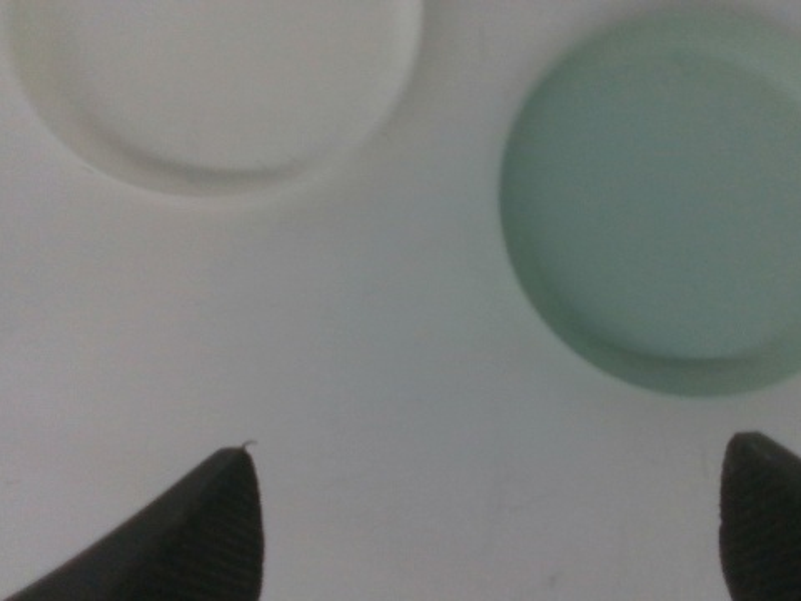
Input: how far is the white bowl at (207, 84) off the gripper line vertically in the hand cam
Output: Up 40 mm.
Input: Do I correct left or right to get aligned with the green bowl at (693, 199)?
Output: Right.
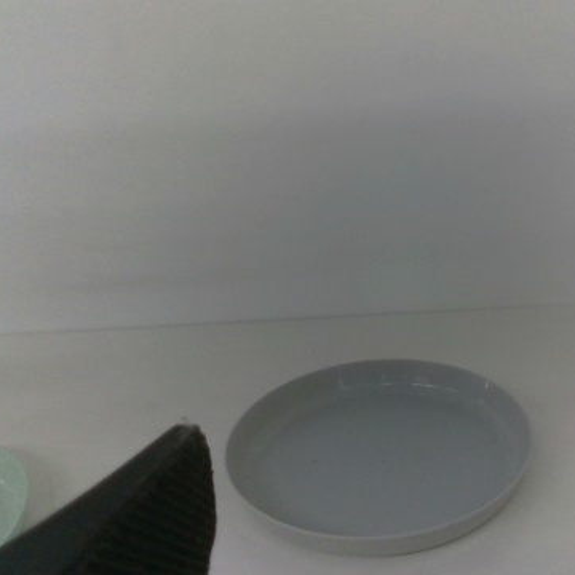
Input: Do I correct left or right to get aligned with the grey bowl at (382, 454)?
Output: Left.
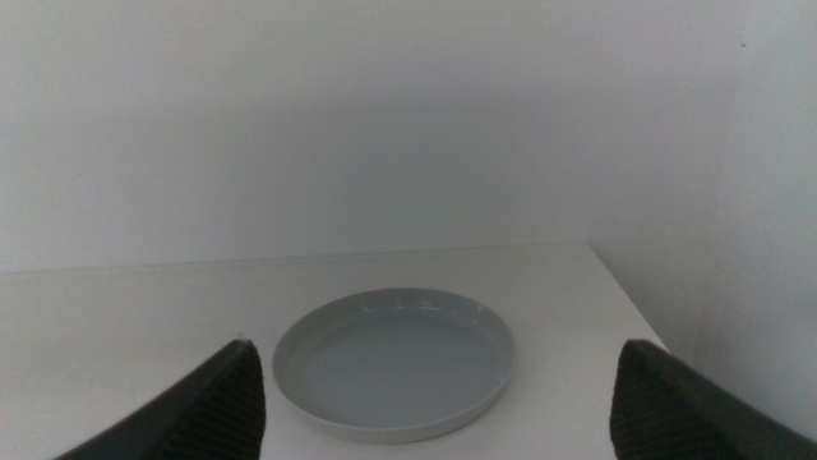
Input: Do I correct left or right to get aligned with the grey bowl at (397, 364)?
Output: Left.
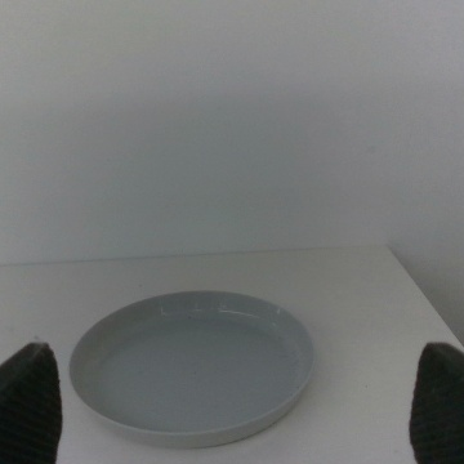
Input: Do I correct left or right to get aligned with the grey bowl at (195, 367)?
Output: Left.
